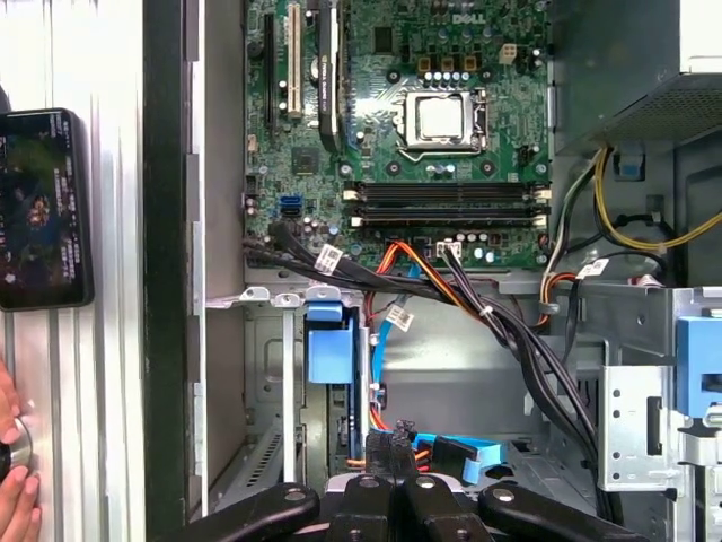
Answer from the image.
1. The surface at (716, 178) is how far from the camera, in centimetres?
32.2 cm
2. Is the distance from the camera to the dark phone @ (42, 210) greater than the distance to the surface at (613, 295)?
yes
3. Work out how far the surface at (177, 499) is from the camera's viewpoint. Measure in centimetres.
20.4 cm
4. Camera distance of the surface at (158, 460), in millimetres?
204 mm
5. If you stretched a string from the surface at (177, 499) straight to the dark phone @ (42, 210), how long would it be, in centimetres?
29.1 cm
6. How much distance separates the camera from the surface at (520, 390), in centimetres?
37.5 cm
